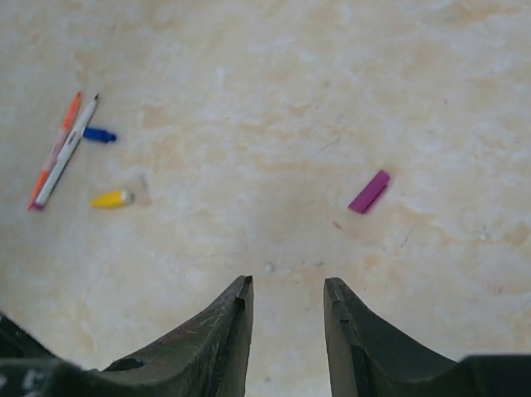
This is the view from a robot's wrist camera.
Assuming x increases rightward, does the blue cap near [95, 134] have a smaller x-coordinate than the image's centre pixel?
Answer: Yes.
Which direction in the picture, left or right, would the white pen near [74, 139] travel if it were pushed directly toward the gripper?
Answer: Right.
